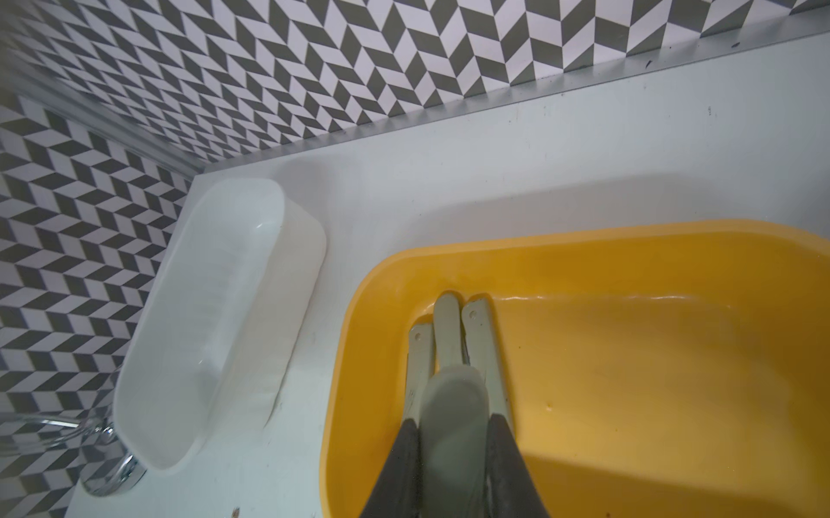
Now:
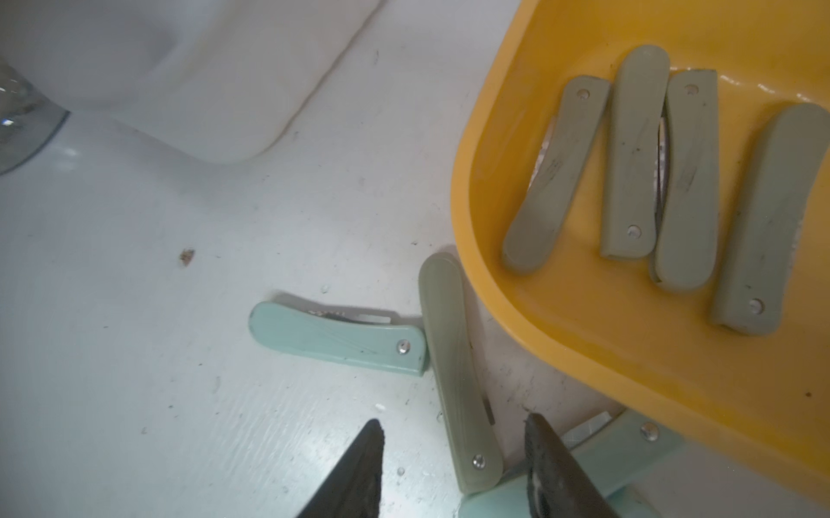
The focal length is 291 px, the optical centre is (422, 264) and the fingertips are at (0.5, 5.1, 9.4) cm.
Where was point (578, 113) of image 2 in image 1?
[418, 351]
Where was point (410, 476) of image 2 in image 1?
out of view
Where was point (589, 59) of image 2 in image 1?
[419, 308]
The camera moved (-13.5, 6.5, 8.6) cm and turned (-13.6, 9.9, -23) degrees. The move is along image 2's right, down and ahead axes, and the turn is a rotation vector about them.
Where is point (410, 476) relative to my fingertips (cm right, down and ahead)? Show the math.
Match in image 1: out of view, so can't triangulate
Depth ≈ 13.6 cm
Right of the camera ≈ -0.6 cm
Down from the camera ≈ 9.3 cm
Offset = (right, down, depth) - fingertips = (-0.6, 9.3, 13.6) - (0.5, 5.1, 9.4) = (-1.1, 4.2, 4.2) cm
Would the fingertips close on that exact spot? no
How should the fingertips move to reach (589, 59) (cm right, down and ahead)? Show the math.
Match in image 1: (419, 308)
Lens distortion: small
Without the rotation = (419, 308) rotated by (13.6, -9.9, 23) degrees = (366, 225)
Parallax in x = 366 - 589 = -223 px
Pixels from centre = 366 - 422 = -56 px
Depth = (focal length * move right - pixels from centre * move ahead) / parallax = (291 * (-13.5) - (-56) * 8.6) / (-223) = (-3928.5 - (-481.6)) / (-223) = -3446.9 / (-223) = 15.5 cm
Right of the camera ≈ 8.9 cm
Down from the camera ≈ -10.2 cm
Offset = (right, down, depth) - fingertips = (8.9, -10.2, 15.5) - (0.5, 5.1, 9.4) = (8.4, -15.3, 6.1) cm
Would the fingertips close on that exact spot? no
